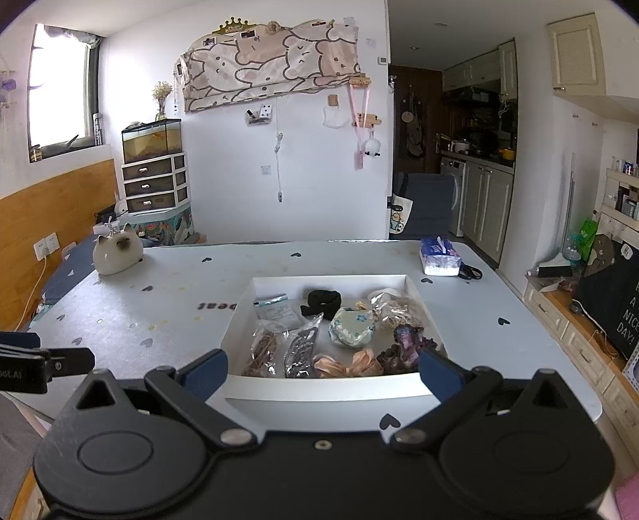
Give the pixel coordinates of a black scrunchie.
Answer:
(324, 300)

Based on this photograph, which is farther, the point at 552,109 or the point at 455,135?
the point at 455,135

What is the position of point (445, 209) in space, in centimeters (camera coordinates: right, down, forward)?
(73.0, -42.0, 168.4)

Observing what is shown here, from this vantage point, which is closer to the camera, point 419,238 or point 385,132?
point 385,132

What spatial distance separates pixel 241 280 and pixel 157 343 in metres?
0.27

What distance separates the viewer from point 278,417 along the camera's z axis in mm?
355

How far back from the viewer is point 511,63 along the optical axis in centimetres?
148.9

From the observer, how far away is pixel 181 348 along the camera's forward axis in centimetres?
47.0

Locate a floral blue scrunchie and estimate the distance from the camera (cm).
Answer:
(352, 328), 44.6 cm

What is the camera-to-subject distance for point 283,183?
5.169 ft

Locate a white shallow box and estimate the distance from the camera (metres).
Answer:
[328,390], 0.360 metres

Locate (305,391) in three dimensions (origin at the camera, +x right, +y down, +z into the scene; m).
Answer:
(-0.026, 0.144, 0.361)

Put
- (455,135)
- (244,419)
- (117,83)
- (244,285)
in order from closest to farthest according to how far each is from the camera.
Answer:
(244,419), (244,285), (117,83), (455,135)

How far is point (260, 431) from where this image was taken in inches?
13.15

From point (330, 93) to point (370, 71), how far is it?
0.808ft

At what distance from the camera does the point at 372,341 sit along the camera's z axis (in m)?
0.48

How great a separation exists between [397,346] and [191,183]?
1602 millimetres

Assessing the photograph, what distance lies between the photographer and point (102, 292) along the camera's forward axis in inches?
25.17

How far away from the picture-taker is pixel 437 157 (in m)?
3.38

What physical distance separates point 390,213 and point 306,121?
28.20 inches
